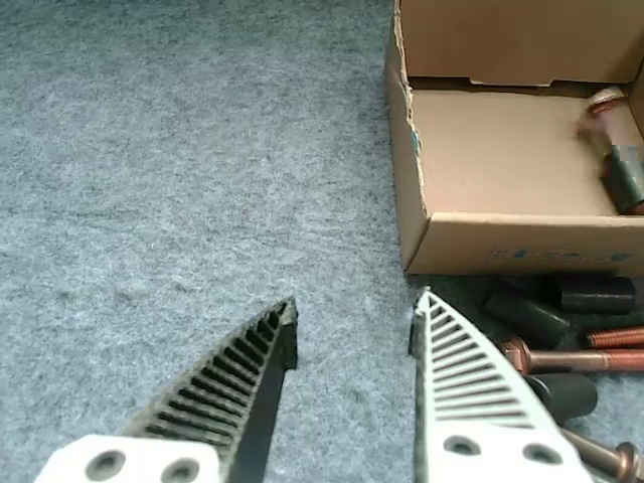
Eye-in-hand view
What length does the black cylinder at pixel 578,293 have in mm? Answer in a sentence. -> The longest side of the black cylinder at pixel 578,293 is approximately 35 millimeters.
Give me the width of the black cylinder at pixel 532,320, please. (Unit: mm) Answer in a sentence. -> The width of the black cylinder at pixel 532,320 is 15 millimeters.
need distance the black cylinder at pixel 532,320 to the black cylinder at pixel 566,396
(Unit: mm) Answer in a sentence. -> The distance separating the black cylinder at pixel 532,320 and the black cylinder at pixel 566,396 is roughly 36 millimeters.
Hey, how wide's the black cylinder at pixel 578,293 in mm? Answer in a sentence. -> The black cylinder at pixel 578,293 measures 17 millimeters across.
